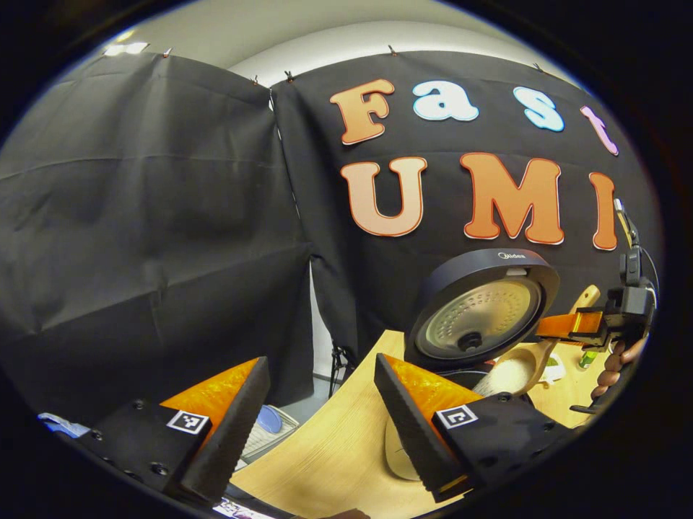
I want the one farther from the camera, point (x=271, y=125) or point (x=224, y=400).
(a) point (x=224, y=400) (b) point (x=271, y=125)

(b) point (x=271, y=125)

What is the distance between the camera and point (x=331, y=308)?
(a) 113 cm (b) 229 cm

(a) 113 cm

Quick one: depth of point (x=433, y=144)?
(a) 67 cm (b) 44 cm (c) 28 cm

(a) 67 cm

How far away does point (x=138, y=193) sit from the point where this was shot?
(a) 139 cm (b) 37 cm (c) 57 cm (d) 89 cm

(b) 37 cm

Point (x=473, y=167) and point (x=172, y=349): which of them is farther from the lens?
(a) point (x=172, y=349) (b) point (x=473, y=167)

(b) point (x=473, y=167)

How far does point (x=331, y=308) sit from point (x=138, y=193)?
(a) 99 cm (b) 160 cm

(a) 99 cm

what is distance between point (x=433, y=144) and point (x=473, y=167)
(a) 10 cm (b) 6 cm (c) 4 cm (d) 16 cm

(d) 16 cm

